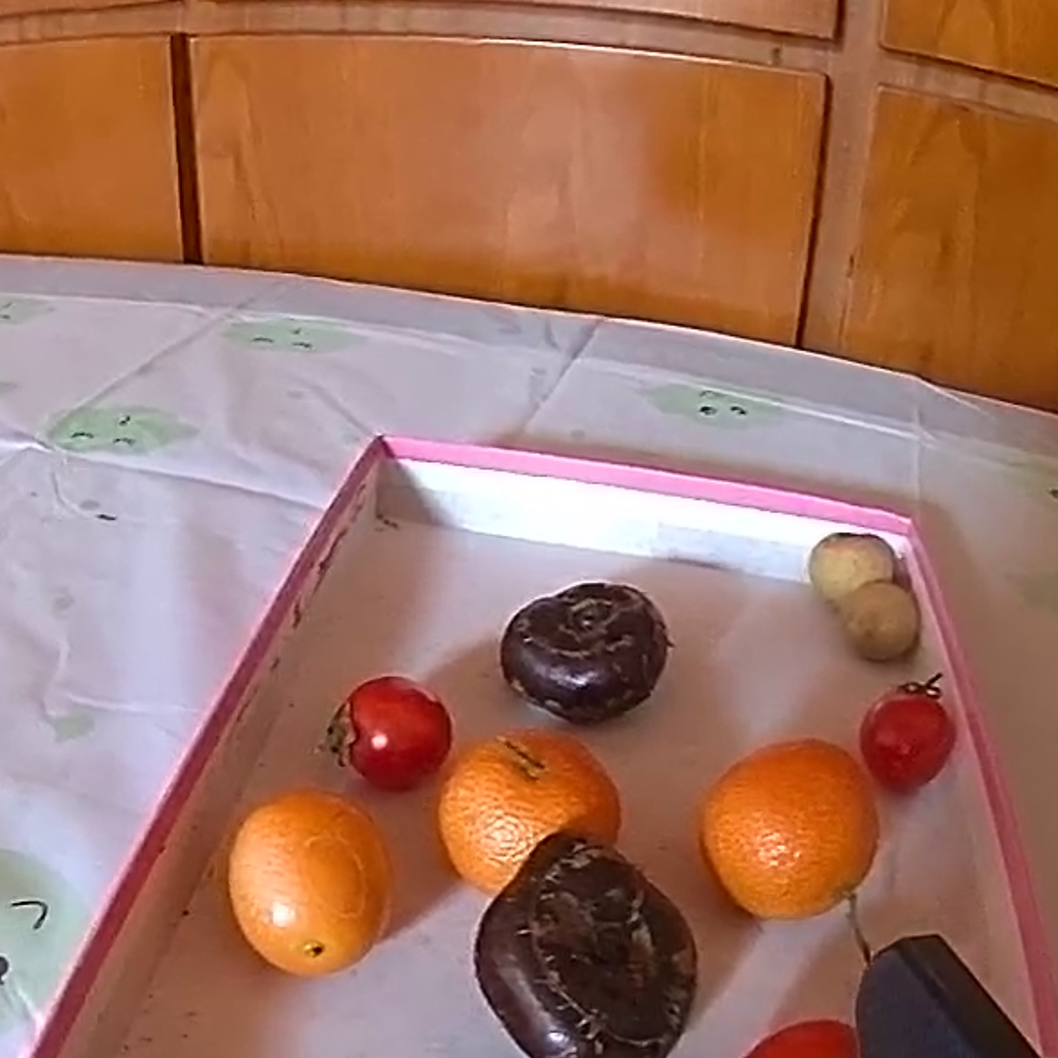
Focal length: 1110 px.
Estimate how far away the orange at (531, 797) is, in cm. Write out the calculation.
True size ≈ 3.7 cm
Opposite edges: (441, 836), (601, 768)
Apparent size = sqrt((601 - 441)^2 + (836 - 768)^2) = 174 px
Distance from the camera = focal length * true size / apparent size = 1110 * 3.7 / 174 = 23.6 cm
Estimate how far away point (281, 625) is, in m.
0.290
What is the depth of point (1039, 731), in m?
0.298
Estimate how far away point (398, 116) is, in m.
0.569
